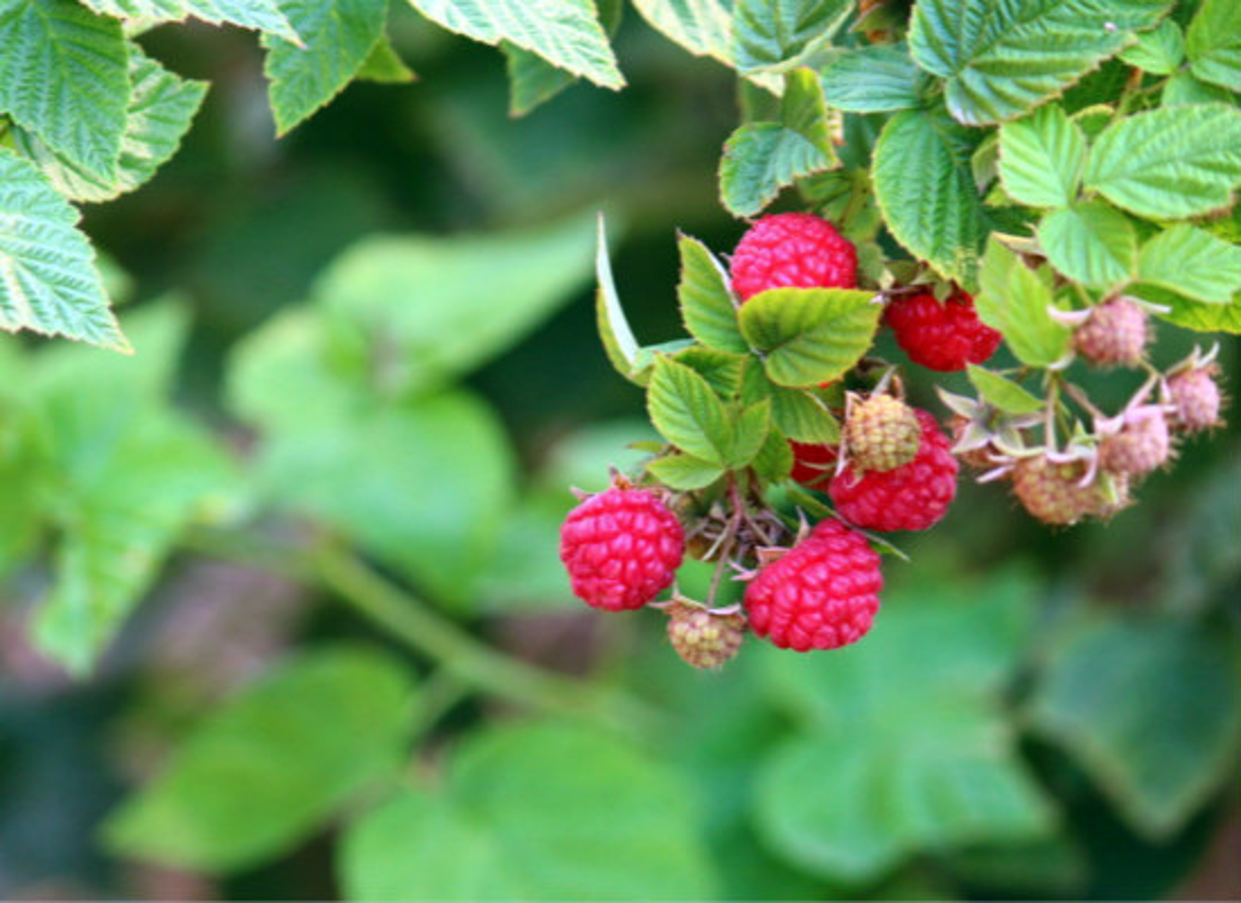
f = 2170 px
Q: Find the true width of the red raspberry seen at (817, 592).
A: approx. 21 millimeters
